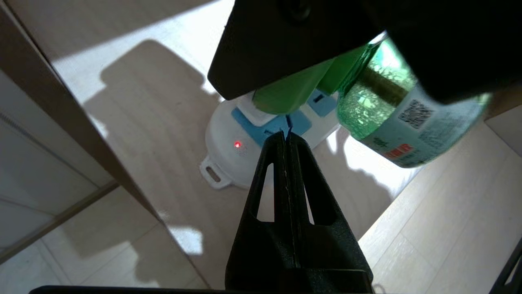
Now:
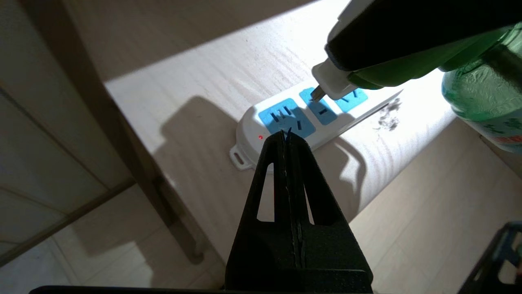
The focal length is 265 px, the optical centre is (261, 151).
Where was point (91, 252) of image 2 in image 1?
[84, 253]
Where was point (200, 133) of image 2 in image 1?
[172, 118]
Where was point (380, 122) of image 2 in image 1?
hidden
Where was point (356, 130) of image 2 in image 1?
hidden
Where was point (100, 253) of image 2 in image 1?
[93, 255]
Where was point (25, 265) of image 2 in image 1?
[14, 270]
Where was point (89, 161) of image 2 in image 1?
[72, 159]
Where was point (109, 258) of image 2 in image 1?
[102, 259]
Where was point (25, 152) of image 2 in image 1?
out of view
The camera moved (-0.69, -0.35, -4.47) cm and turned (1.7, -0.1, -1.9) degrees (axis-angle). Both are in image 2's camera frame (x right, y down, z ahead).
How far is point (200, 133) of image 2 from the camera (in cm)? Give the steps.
Match in image 1: (172, 118)
Lens distortion: small
Without the rotation = (172, 118) rotated by (-1.7, 0.1, 1.9) degrees = (174, 123)
Shift in x = 174 − 200 = -26 px
Pixels from centre = 174 − 261 = -87 px
Depth = (focal length × move right − pixels from centre × move ahead) / shift = (265 × (-0.69) − (-87) × (-4.47)) / (-26) = (-182.85 − 388.89) / (-26) = -571.74 / (-26) = 22.0 cm
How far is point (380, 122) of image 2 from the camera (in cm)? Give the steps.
Match in image 1: hidden, so can't triangulate
Estimated depth ≈ 28.4 cm
